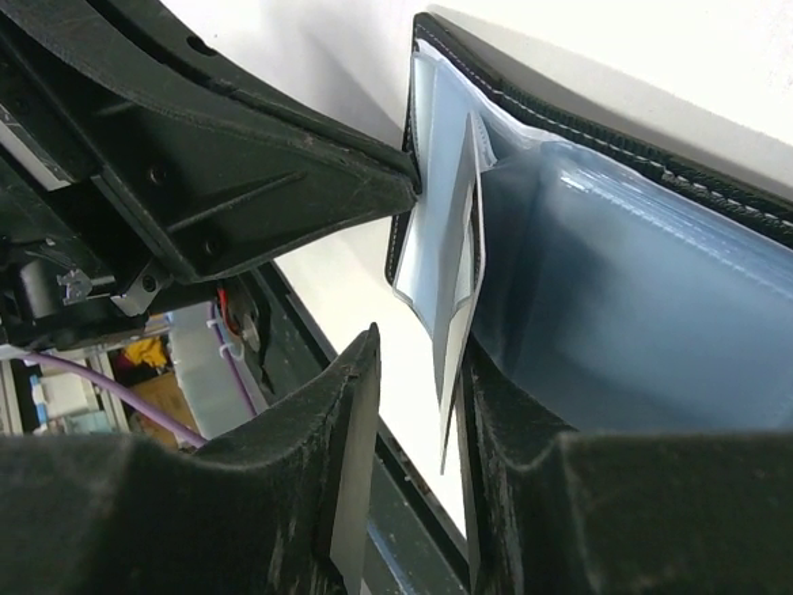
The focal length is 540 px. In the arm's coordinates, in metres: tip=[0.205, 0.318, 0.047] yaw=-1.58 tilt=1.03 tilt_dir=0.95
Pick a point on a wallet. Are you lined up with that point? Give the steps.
Wallet: pixel (653, 295)
Going straight down, the gripper lands at: (482, 319)
Offset right in the image ≈ 0.050 m
Offset up in the image ≈ 0.021 m
Image right, in the arm's axes = (cos(yaw), sin(yaw)) = (cos(-1.58), sin(-1.58)) = (-0.009, -1.000)
Image up, in the arm's axes = (-sin(yaw), cos(yaw)) = (1.000, -0.009)
Move = offset right · image right + offset up · image up = 0.050 · (-0.009, -1.000) + 0.021 · (1.000, -0.009) = (0.021, -0.050) m
Target = tip + move = (0.205, 0.318) + (0.021, -0.050) = (0.226, 0.268) m
Distance to move = √(0.021² + (-0.050)²) = 0.054 m
Lined up (within 0.02 m)? 0.054 ≥ 0.02, so no
